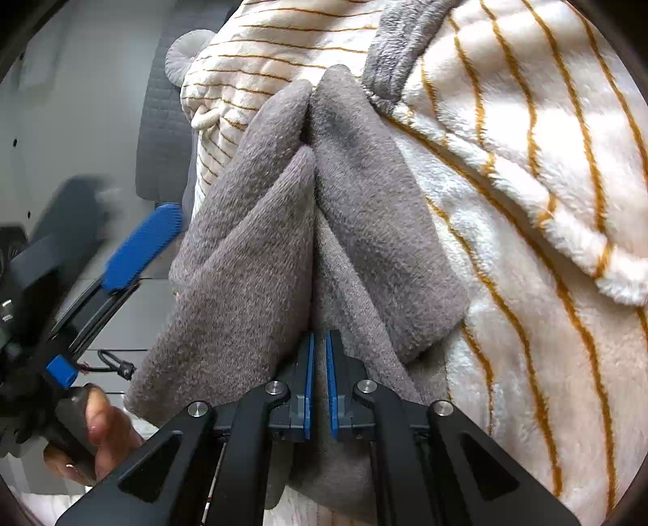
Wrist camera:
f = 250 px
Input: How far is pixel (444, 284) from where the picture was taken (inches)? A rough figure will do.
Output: About 3 in from the camera.
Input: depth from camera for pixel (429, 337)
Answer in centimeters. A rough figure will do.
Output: Approximately 8 cm.
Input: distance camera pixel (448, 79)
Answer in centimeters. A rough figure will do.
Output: 6 cm, roughly.
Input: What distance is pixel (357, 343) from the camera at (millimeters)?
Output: Estimated at 91 mm.
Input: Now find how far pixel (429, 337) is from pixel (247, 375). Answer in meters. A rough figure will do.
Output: Somewhere around 0.07 m.
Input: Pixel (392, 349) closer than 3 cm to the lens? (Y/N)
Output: N
